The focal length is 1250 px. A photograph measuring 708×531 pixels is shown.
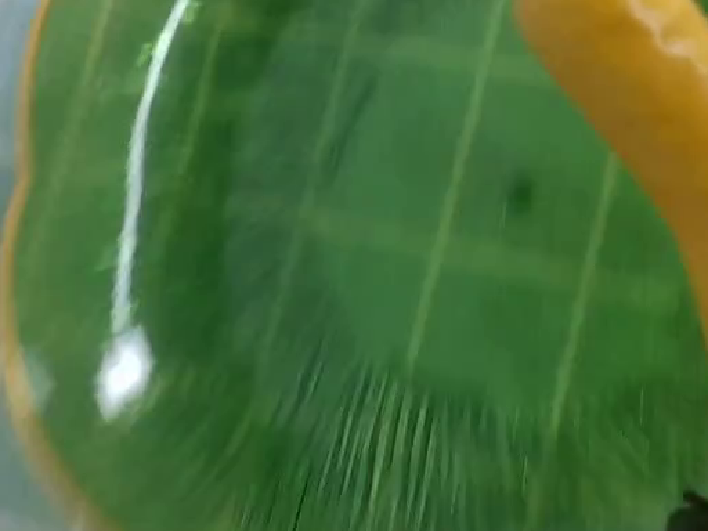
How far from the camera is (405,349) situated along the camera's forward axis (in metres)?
0.291

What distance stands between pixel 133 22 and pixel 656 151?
0.241m

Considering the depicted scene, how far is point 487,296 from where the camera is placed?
286 mm

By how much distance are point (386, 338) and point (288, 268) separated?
0.106ft

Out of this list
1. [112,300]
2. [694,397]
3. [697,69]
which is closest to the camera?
[697,69]

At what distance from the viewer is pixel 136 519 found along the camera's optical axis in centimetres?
30.2

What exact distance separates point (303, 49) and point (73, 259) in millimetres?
79

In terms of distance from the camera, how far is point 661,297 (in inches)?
10.56

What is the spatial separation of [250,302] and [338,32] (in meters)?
0.071

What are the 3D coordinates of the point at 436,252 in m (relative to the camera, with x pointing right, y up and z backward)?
(0.019, 0.003, -0.294)

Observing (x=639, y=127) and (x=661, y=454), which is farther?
(x=661, y=454)

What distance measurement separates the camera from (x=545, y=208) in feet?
0.936

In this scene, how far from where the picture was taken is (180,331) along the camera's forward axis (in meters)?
0.313

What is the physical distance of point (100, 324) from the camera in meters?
0.318

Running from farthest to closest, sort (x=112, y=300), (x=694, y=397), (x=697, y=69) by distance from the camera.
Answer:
1. (x=112, y=300)
2. (x=694, y=397)
3. (x=697, y=69)

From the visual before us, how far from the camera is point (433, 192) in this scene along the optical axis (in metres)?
0.298

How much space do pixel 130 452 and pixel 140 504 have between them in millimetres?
13

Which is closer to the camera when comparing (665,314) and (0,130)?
(665,314)

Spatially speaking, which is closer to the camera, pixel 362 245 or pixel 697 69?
pixel 697 69

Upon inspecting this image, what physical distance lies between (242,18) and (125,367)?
0.306ft

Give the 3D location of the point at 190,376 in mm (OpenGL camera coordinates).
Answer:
(-40, -27, -309)

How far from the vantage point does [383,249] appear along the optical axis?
0.300 m

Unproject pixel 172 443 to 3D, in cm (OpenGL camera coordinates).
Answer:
(-4.4, -4.3, -30.5)
